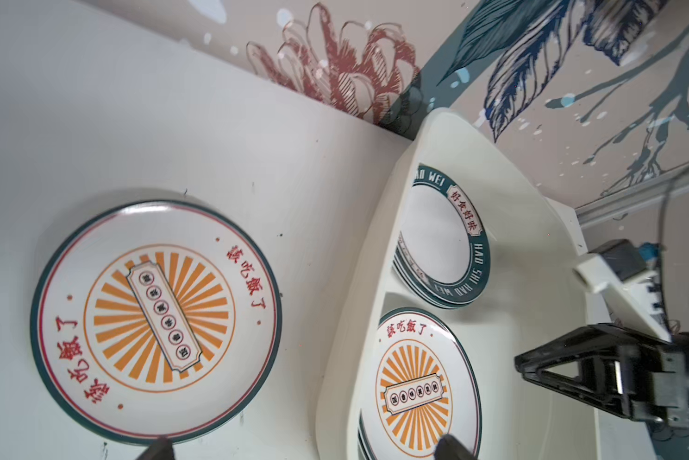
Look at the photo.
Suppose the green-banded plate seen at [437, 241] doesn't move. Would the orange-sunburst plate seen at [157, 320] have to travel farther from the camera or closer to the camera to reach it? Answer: farther
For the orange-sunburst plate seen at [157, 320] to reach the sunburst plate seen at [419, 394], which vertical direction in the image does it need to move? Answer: down
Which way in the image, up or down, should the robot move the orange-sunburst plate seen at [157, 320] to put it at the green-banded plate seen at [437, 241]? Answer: up
